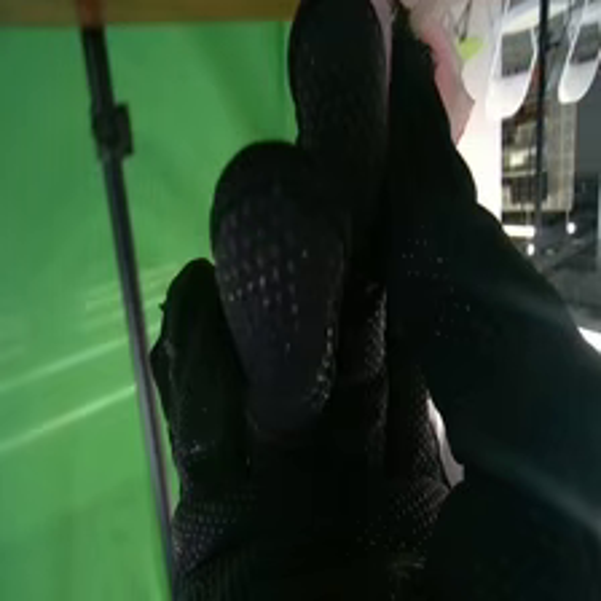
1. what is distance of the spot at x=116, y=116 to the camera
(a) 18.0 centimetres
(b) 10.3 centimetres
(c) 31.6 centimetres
c
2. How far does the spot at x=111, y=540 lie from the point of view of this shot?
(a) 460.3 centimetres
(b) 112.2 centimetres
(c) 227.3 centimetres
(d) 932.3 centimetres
b
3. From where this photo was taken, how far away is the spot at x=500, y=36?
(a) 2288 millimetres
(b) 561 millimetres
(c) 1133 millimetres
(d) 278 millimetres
a
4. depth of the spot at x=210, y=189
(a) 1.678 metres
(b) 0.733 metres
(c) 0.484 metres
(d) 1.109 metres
d
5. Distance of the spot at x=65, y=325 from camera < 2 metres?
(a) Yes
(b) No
a
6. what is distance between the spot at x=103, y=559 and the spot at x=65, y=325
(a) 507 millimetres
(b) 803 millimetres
a
